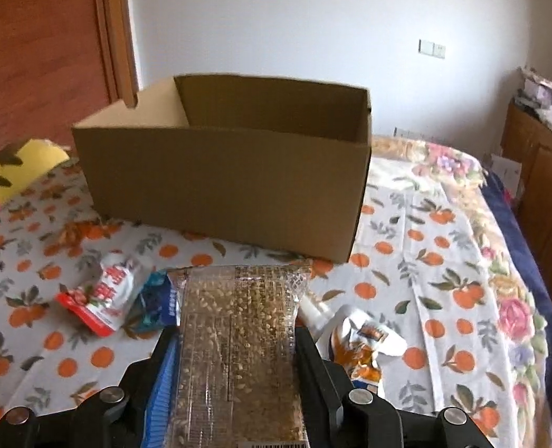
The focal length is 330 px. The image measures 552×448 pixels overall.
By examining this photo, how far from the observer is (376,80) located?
178.8cm

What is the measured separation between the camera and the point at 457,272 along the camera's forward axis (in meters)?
0.305

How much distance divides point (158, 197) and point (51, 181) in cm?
27.7

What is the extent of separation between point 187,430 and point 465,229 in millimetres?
398

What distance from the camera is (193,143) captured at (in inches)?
10.51

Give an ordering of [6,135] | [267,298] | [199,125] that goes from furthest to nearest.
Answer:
[6,135] → [199,125] → [267,298]

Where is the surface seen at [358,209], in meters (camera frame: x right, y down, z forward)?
(0.070, -0.013, 0.270)

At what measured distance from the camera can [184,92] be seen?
47.8cm

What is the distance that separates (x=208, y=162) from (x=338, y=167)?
0.111 metres

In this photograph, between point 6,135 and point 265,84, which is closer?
point 265,84

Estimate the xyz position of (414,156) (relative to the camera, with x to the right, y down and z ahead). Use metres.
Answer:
(0.534, -0.265, 1.156)

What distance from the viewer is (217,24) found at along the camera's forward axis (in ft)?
5.746

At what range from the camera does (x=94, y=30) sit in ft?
2.974

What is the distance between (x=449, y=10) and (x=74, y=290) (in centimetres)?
214.3

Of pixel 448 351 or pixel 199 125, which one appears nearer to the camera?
pixel 448 351

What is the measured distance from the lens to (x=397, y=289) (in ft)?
0.934

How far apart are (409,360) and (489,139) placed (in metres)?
2.158

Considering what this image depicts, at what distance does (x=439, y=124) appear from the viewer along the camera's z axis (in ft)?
6.019

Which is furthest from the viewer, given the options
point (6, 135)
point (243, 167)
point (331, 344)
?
point (6, 135)

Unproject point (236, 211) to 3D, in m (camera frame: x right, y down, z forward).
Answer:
(-0.037, -0.012, 0.303)

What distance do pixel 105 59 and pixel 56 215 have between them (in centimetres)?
96.1

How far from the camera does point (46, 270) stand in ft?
0.920

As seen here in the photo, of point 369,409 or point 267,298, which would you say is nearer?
point 369,409
